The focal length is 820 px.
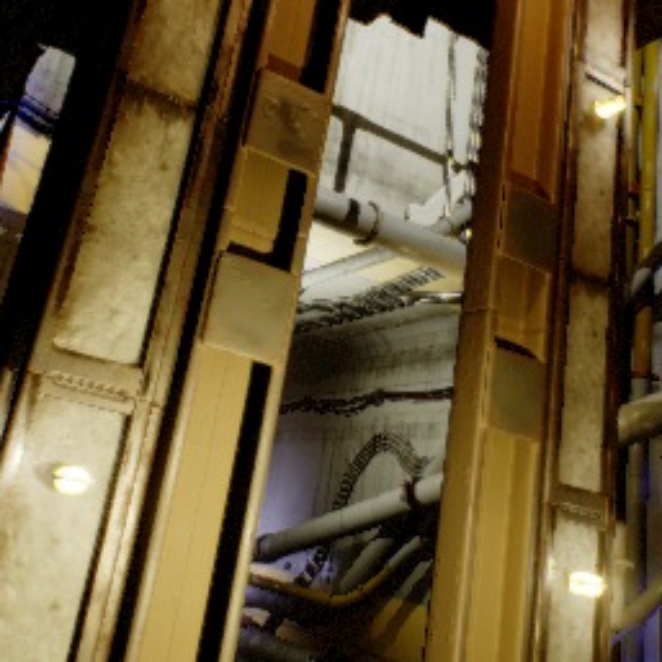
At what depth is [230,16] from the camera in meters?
4.16

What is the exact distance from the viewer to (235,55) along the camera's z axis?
13.9 feet

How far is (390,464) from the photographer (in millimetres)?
17056

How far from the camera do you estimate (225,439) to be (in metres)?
4.03

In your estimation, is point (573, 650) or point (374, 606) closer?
point (573, 650)

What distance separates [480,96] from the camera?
43.6ft

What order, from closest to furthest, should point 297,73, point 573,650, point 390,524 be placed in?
point 297,73 → point 573,650 → point 390,524

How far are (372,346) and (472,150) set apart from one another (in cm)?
659

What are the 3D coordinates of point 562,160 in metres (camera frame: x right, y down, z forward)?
(1.53, -1.15, 5.50)

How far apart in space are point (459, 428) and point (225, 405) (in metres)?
1.47

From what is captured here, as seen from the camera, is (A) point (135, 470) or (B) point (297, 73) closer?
(A) point (135, 470)

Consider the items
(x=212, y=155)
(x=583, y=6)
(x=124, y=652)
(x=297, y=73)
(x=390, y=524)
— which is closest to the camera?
(x=124, y=652)

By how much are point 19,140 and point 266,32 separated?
5310 mm

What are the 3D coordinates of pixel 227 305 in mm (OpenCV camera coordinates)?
(-503, -138, 3920)

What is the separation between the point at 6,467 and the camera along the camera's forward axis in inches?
131

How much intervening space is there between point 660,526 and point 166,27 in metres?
10.7

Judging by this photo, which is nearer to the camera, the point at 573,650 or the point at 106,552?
the point at 106,552

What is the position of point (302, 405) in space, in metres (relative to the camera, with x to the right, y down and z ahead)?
(-0.76, 1.74, 20.51)

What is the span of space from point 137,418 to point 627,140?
404 centimetres

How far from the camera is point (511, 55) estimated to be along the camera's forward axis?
5306mm

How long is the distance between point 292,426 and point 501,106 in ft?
52.8

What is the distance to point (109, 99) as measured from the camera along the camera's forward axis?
374 cm

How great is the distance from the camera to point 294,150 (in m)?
4.24
